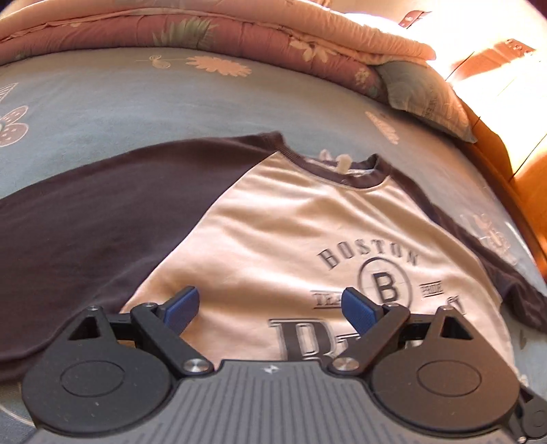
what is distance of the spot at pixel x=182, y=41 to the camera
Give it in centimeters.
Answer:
50.3 centimeters
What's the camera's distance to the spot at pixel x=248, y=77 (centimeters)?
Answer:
46.3 centimeters
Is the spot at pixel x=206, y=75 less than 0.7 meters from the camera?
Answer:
Yep
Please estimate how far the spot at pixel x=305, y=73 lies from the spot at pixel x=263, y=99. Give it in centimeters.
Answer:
34.7 centimeters
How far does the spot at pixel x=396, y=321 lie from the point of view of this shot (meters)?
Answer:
0.080 meters
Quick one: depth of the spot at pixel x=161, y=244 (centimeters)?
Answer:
17.3 centimeters
